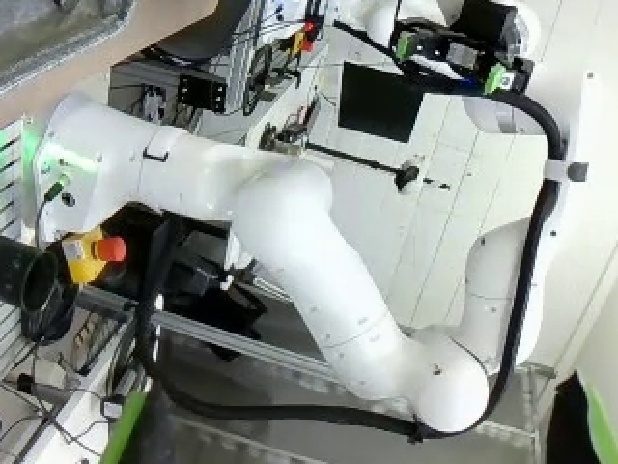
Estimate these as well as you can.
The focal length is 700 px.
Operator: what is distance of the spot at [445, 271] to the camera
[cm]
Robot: 404.7
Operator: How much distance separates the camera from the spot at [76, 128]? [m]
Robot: 0.896
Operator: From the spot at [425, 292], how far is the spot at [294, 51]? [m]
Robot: 2.221
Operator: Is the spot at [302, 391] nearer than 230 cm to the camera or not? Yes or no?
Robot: no
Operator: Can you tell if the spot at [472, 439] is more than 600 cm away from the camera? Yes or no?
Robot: no
